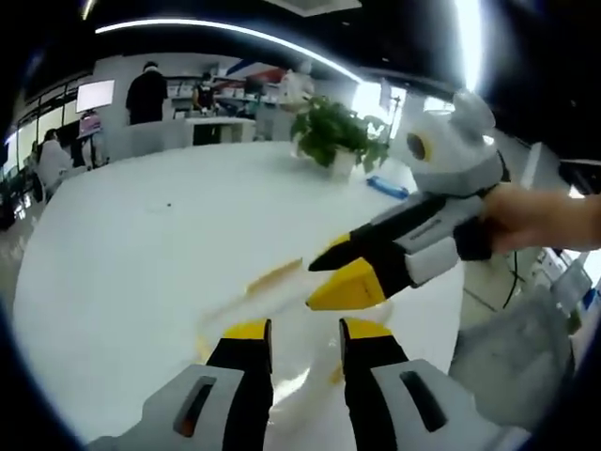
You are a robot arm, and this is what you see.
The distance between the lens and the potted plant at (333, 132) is sixty centimetres.
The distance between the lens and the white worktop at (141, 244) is twenty-five centimetres.
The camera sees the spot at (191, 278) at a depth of twenty-four centimetres.
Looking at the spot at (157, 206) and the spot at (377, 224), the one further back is the spot at (157, 206).
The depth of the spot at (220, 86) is three hundred sixteen centimetres.
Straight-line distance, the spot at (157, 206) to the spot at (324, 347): forty-four centimetres.
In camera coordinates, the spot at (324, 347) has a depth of twenty centimetres.
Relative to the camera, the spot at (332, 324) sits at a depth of twenty-three centimetres.
